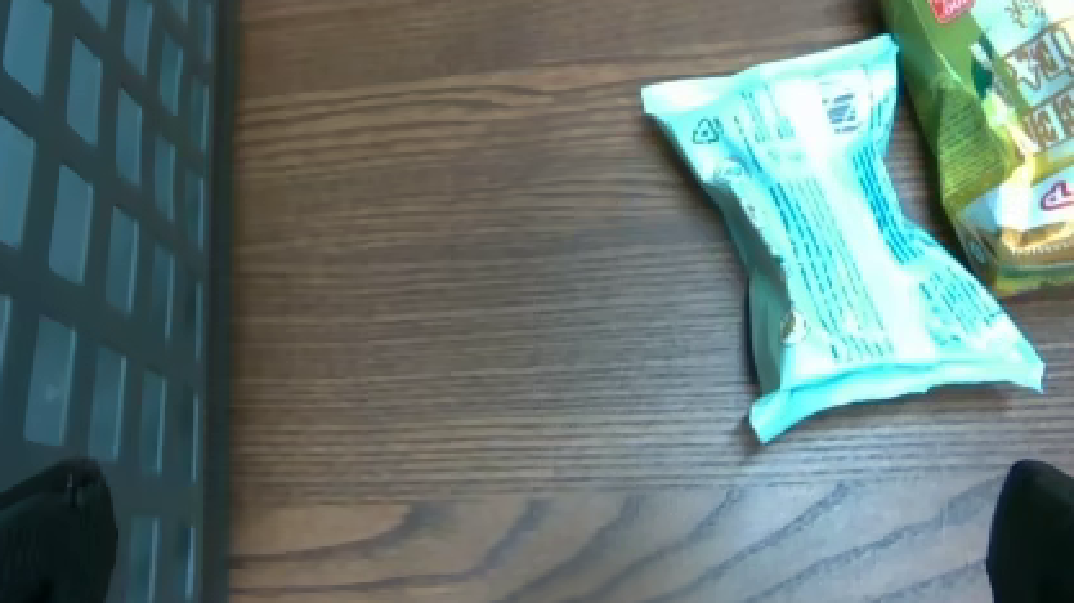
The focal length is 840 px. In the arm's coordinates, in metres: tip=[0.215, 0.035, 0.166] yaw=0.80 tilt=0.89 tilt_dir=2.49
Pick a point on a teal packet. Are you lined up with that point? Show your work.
Teal packet: pixel (879, 325)
Going straight down, the gripper lands at: (615, 560)
Error right in the picture ≈ 0.079 m
Error up in the picture ≈ 0.060 m
Picture right, in the arm's axes = (cos(yaw), sin(yaw)) = (cos(0.80), sin(0.80)) = (0.697, 0.717)
Picture up, in the arm's axes = (-sin(yaw), cos(yaw)) = (-0.717, 0.697)
Move = error right · picture right + error up · picture up = 0.079 · (0.697, 0.717) + 0.060 · (-0.717, 0.697) = (0.012, 0.098) m
Goal = tip + move = (0.215, 0.035) + (0.012, 0.098) = (0.227, 0.133) m
Length of the move = √(0.012² + 0.098²) = 0.099 m
Lined up (within 0.02 m)? 0.099 ≥ 0.02, so no
